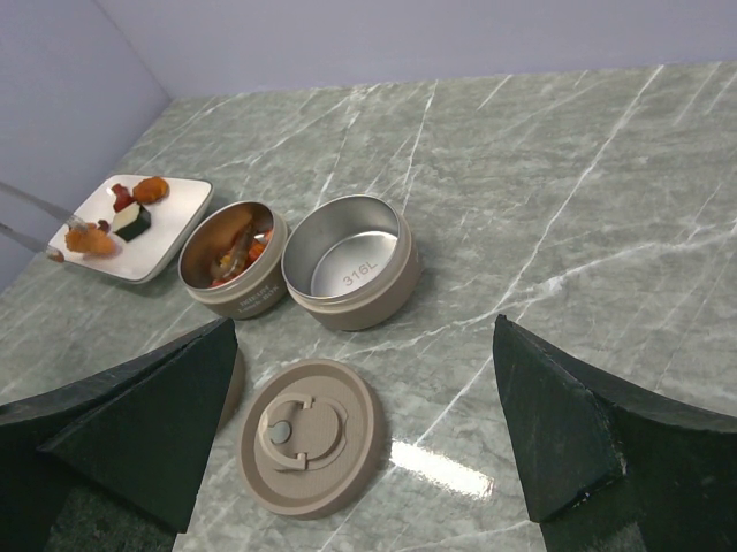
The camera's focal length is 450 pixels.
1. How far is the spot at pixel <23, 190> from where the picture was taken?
~27.0 inches
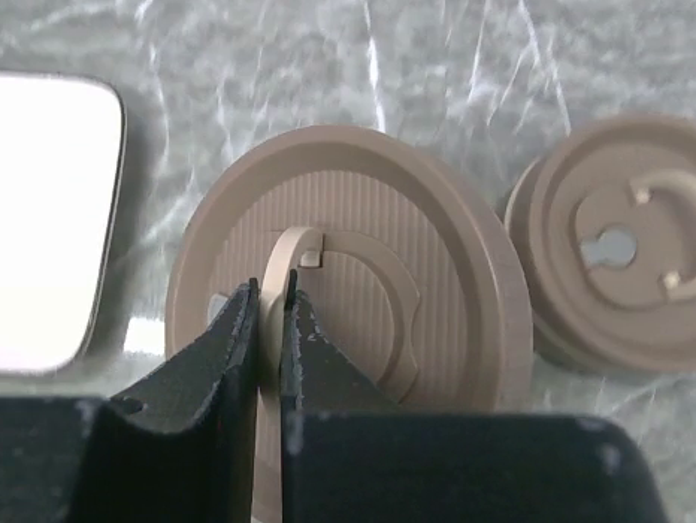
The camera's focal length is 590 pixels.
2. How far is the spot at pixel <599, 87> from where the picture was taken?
~13.8 inches
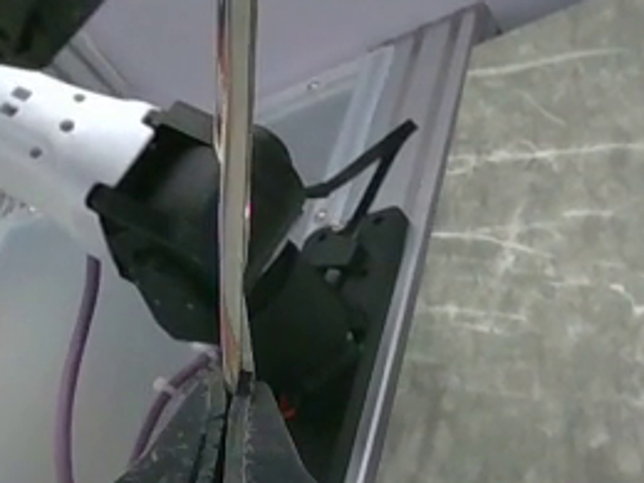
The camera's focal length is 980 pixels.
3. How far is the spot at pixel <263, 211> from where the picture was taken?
~16.6 inches
